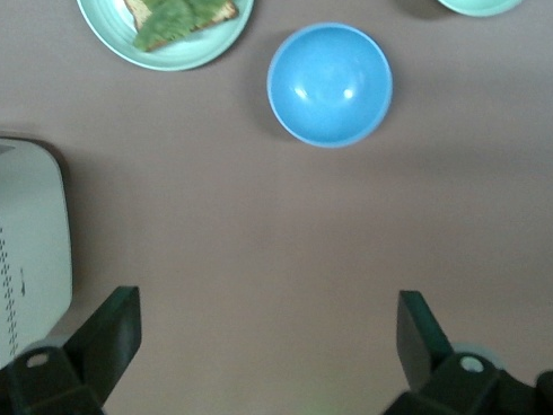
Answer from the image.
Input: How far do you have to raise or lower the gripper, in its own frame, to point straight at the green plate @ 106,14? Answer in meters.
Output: up by 0.187
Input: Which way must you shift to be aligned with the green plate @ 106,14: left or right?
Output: left
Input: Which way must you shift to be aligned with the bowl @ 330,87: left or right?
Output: right
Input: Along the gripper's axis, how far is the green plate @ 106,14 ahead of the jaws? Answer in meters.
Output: 0.349
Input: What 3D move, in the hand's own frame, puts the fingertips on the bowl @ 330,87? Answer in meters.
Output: right by 0.049 / up by 0.104 / forward by 0.367
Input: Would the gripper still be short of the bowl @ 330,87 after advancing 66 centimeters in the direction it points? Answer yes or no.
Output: No
